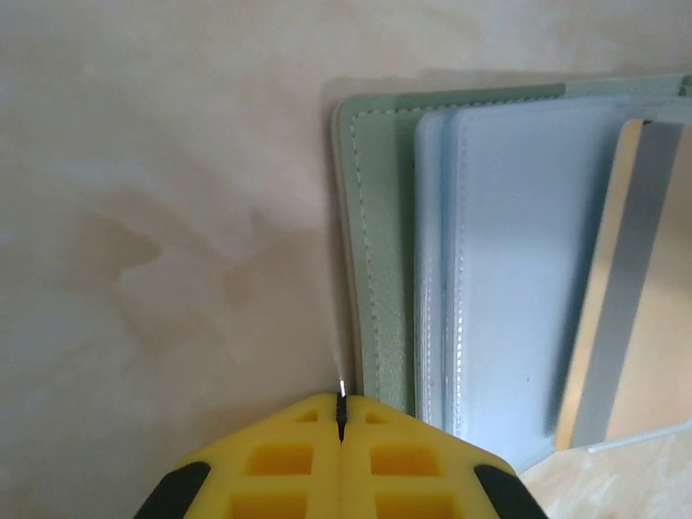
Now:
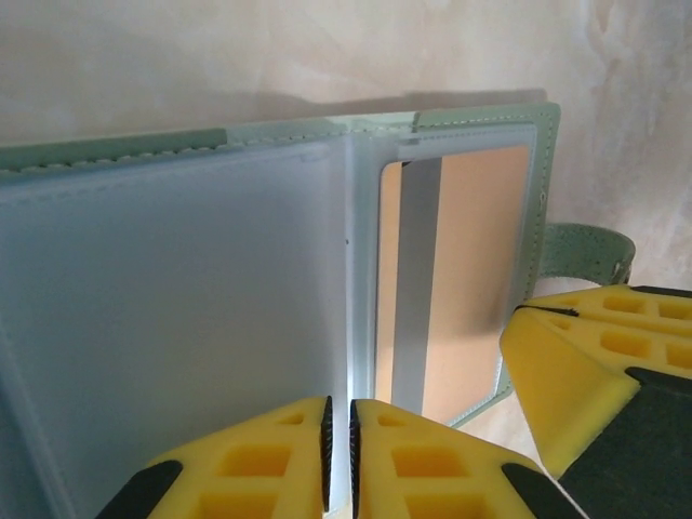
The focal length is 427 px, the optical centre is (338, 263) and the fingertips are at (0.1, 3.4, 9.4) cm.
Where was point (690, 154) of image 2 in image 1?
out of view
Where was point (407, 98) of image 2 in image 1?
[673, 63]
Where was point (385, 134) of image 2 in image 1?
[656, 93]
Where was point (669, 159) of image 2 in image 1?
out of view
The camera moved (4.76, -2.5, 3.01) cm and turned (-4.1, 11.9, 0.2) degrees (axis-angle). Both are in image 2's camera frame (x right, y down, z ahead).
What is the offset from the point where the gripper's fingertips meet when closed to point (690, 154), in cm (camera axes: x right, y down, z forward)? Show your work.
In image 1: out of view, so can't triangulate
Estimated depth ≈ 21.8 cm
Right of the camera ≈ 18.2 cm
Down from the camera ≈ -5.7 cm
Offset = (right, down, depth) - fingertips = (18.2, -5.7, 21.8) - (0.1, 3.4, 9.4) = (18.1, -9.1, 12.4) cm
Would closing now pinch that exact spot? no
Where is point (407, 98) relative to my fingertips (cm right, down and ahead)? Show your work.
In image 1: (673, 63)
Lens distortion: small
Corrected for the turn = (673, 63) rotated by (4.1, -11.9, -0.2) degrees = (556, 52)
Shift in x = 556 - 407 = 149 px
Pixels from centre = 556 - 338 = 218 px
Depth = (focal length · move right - pixels from centre · move ahead) / shift = (427 · 4.76 - 218 · 3.01) / 149 = (2032.52 - 656.18) / 149 = 1376.34 / 149 = 9.2 cm
Right of the camera = (x - centre x) · depth / focal length = (407 - 338) · 9.2 / 427 = 1.5 cm
Down from the camera = (y - centre y) · depth / focal length = (98 - 263) · 9.2 / 427 = -3.6 cm
Offset = (right, down, depth) - fingertips = (1.5, -3.6, 9.2) - (0.1, 3.4, 9.4) = (1.4, -7.0, -0.2) cm
Would closing now pinch that exact spot? no
